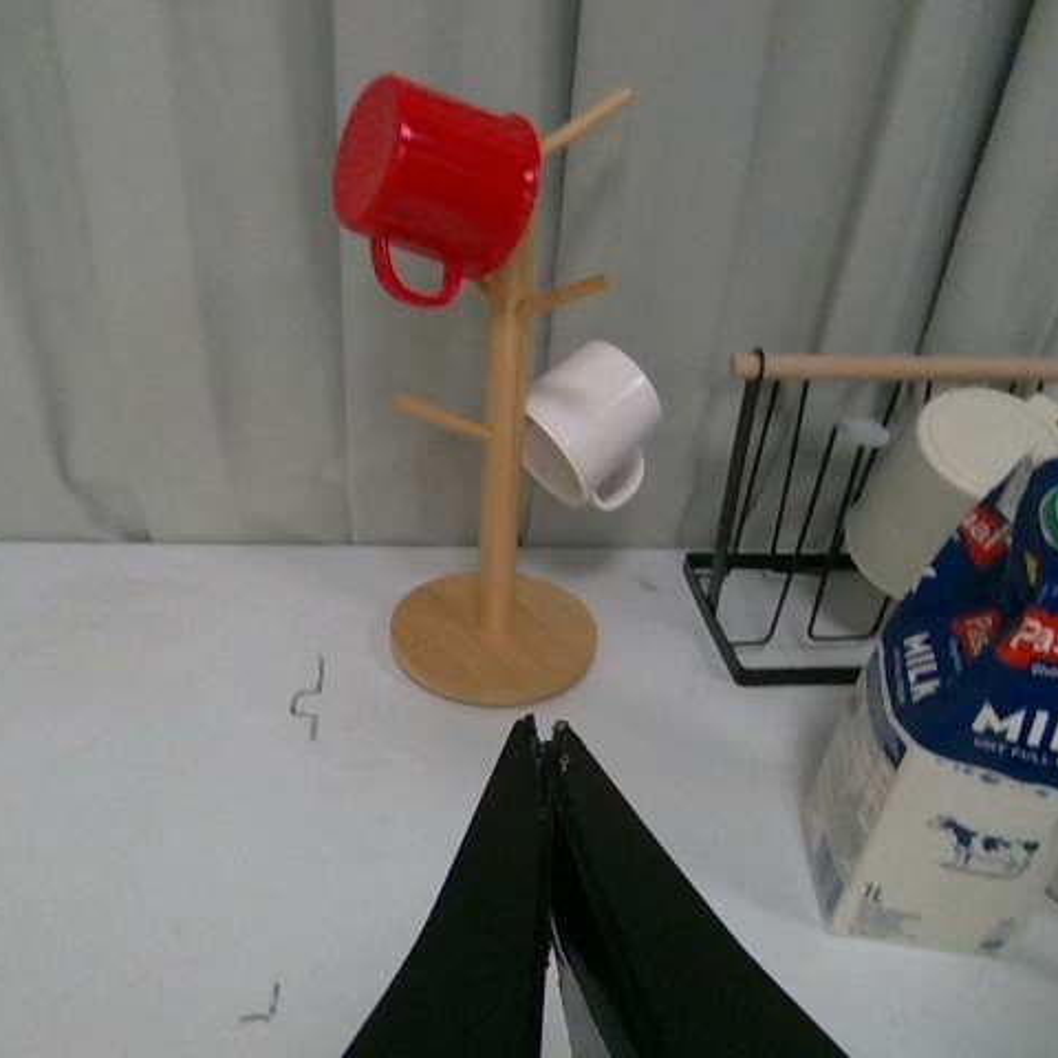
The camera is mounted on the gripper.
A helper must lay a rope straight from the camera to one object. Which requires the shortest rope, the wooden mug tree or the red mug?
the red mug
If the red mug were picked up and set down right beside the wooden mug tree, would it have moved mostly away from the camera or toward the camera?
away from the camera
